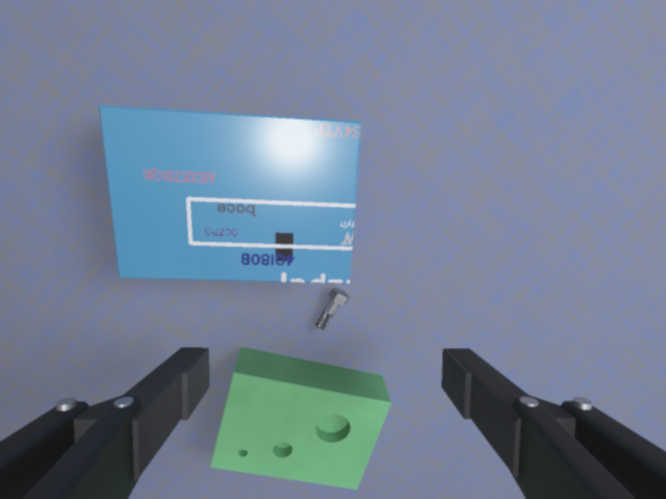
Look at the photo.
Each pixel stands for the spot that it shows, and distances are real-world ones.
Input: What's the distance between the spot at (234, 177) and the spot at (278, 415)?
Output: 12.1 centimeters.
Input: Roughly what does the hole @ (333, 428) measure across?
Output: 1.8 centimeters.
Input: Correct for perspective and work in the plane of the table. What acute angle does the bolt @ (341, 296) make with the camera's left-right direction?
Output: 60 degrees.
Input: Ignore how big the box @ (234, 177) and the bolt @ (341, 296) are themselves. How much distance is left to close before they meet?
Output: 1.5 centimeters.
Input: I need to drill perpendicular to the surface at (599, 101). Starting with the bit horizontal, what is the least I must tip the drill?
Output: 90 degrees.
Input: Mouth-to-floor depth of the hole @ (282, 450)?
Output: 0.6 centimeters.
